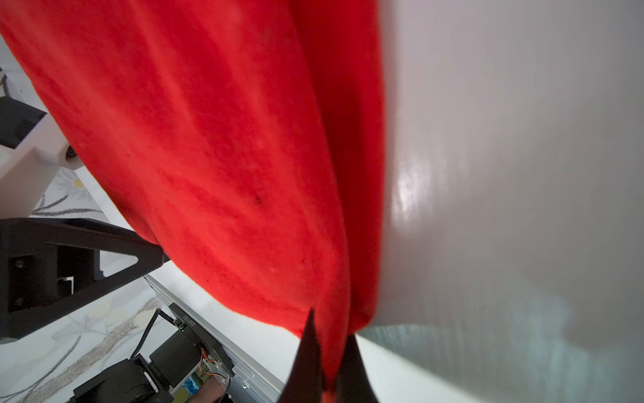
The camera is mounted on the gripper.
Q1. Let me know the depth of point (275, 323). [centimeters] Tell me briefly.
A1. The camera sees point (275, 323) at a depth of 12 centimeters.

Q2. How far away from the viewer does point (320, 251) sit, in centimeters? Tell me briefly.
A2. Along the camera's viewing axis, point (320, 251) is 8 centimeters out.

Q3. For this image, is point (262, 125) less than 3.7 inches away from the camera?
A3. yes

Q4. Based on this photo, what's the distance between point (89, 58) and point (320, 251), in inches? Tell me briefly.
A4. The Euclidean distance from point (89, 58) to point (320, 251) measures 4 inches.

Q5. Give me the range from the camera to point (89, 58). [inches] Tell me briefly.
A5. The distance from the camera to point (89, 58) is 3 inches.

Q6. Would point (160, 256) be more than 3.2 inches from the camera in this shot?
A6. yes

